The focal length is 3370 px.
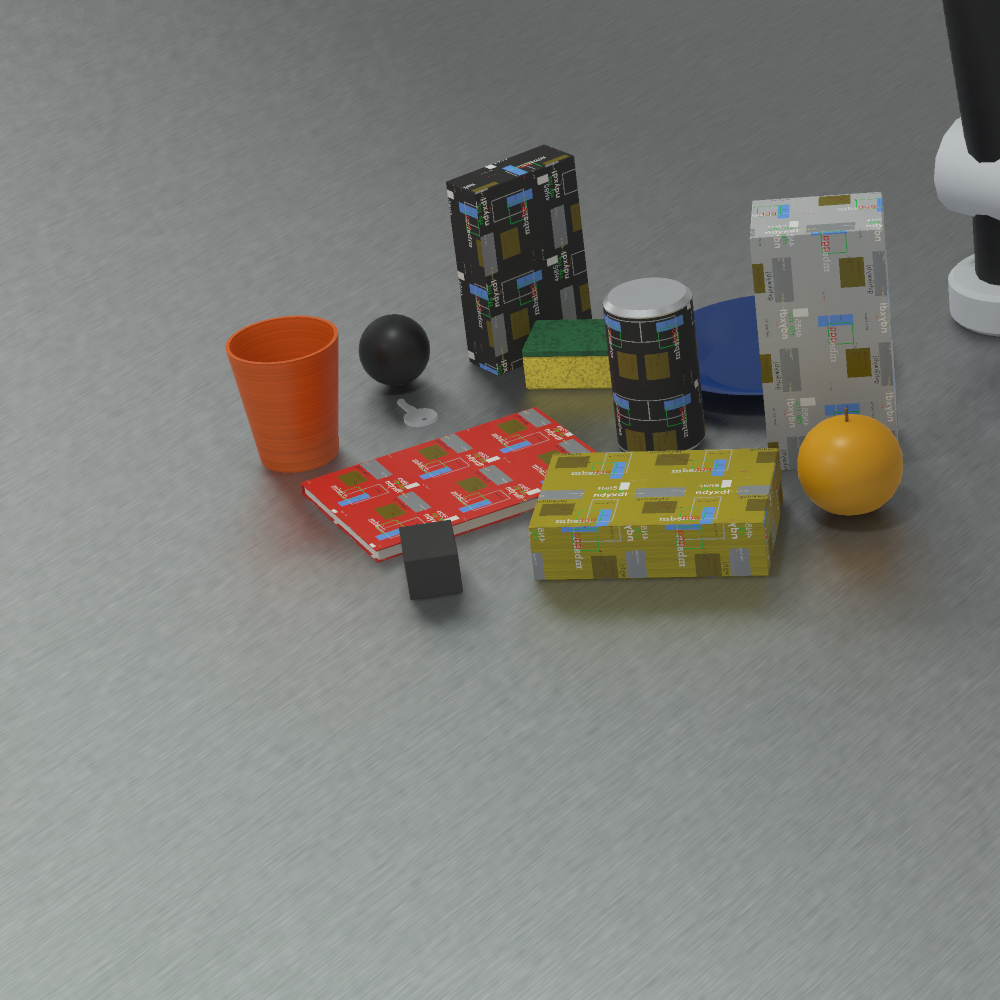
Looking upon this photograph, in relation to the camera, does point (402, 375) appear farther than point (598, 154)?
No

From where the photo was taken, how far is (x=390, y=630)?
2.317 metres

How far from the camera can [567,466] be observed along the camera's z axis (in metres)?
2.413

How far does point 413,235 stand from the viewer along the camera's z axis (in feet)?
9.658

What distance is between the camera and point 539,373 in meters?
2.625

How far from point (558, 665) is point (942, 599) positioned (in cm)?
26.3

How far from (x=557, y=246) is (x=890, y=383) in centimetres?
35.5

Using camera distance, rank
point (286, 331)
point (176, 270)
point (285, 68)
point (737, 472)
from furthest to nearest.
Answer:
point (285, 68) > point (176, 270) > point (286, 331) > point (737, 472)

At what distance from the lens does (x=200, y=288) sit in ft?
9.491

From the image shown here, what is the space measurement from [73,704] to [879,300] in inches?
25.01

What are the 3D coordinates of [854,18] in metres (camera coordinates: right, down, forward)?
(0.349, -0.473, 3.309)

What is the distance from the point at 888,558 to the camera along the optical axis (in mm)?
2327

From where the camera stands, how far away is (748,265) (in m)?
2.802

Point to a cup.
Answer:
[289, 389]

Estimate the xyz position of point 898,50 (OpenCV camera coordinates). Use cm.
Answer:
(38.1, -42.9, 321.5)

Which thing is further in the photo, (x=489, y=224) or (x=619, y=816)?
(x=489, y=224)

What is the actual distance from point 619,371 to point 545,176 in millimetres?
225

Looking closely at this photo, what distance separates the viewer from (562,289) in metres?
2.677
